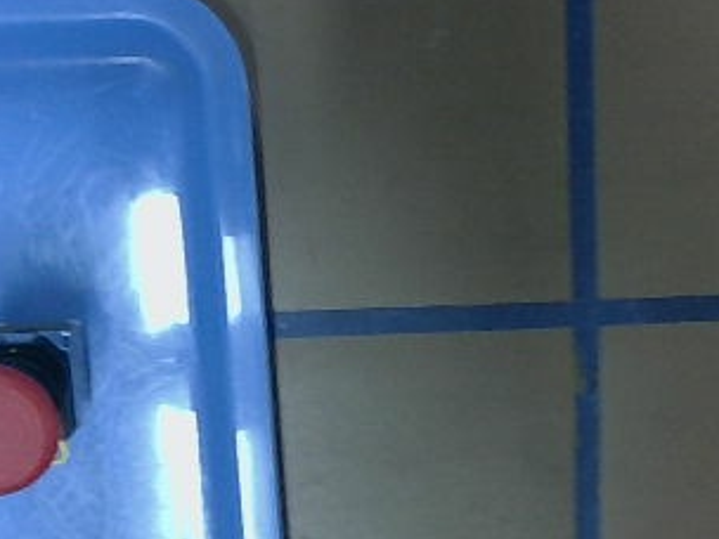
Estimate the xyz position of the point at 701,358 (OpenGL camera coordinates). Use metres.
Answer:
(0.128, -0.033, -0.411)

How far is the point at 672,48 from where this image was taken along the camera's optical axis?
0.39 meters

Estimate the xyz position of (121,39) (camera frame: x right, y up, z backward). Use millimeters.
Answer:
(-77, 75, -356)

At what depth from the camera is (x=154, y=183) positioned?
37.7cm

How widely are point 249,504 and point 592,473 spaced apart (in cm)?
13.1

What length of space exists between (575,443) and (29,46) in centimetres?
24.0

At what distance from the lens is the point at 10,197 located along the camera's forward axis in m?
0.37

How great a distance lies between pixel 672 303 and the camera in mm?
407

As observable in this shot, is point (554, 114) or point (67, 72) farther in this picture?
point (554, 114)

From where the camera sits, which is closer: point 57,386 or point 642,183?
point 57,386

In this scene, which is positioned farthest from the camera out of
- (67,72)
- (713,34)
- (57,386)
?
(713,34)

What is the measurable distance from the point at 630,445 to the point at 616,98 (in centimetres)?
13.0

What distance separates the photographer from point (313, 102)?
1.257 feet

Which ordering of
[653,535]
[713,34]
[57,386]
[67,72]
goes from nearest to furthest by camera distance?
1. [57,386]
2. [67,72]
3. [713,34]
4. [653,535]

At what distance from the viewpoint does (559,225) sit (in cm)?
39.8

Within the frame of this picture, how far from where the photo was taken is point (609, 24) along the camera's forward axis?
38.8 centimetres

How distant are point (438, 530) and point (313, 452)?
0.187ft

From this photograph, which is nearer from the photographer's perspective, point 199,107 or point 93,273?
point 199,107

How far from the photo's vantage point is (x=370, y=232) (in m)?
0.39

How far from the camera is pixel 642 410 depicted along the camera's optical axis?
41.3 cm

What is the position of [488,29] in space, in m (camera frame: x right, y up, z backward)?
(0.045, 0.084, -0.385)

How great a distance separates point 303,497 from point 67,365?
0.10m

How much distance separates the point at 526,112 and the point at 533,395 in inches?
4.13
